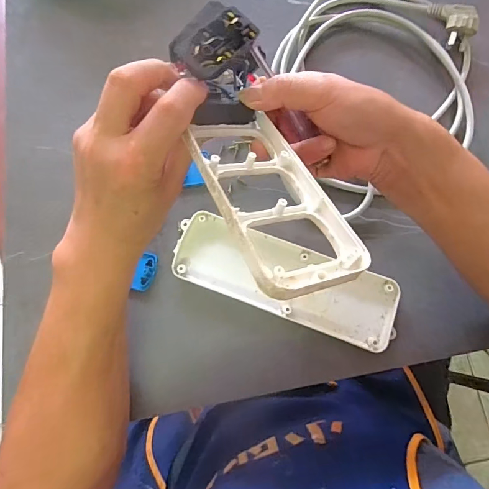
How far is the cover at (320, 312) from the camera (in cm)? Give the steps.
Opposite edges: (177, 240), (394, 320)
True span: about 21.8 cm
Apparent span = sqrt((394 - 177)^2 + (320 - 240)^2) = 231 px
Focal length: about 370 px
Depth = focal length * true span / apparent span = 370 * 21.8 / 231 = 34.9 cm
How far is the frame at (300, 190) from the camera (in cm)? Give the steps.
Opposite edges: (236, 125), (322, 290)
True span: about 11.4 cm
Apparent span = sqrt((322 - 236)^2 + (290 - 125)^2) = 186 px
Depth = focal length * true span / apparent span = 370 * 11.4 / 186 = 22.7 cm
